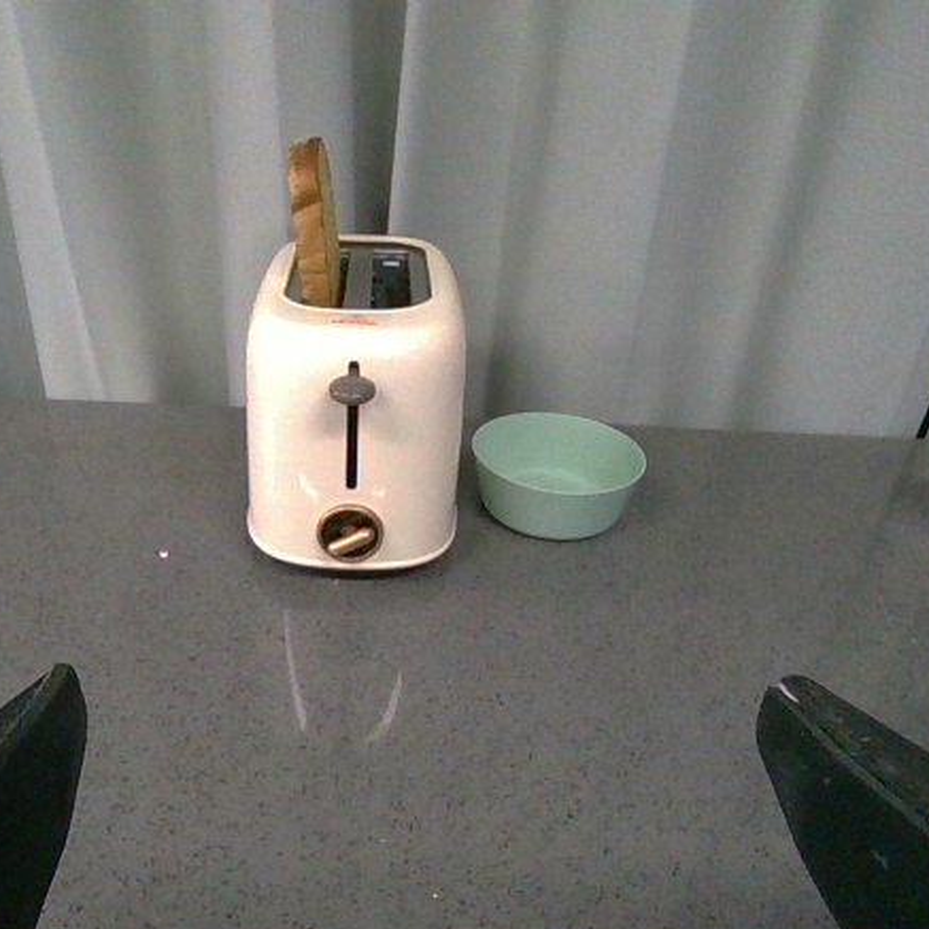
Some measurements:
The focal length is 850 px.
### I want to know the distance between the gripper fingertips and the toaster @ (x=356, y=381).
Looks like 35.8 cm.

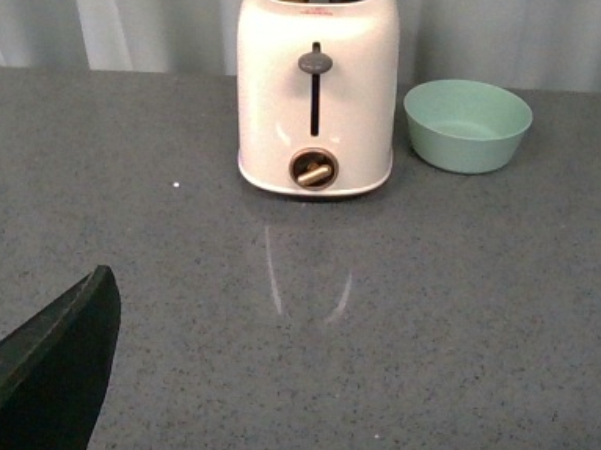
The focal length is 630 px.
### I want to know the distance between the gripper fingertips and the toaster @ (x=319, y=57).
Looks like 35.7 cm.

